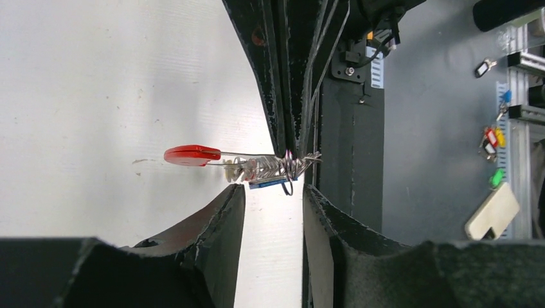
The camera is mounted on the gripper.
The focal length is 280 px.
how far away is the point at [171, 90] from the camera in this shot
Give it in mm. 369 millimeters
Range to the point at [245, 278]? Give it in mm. 393 millimeters
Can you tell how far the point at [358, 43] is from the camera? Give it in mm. 480 millimeters
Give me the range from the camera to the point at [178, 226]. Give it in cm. 8.8 centimeters
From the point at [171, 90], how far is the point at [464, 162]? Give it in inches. 22.8 inches
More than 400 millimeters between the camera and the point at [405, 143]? yes
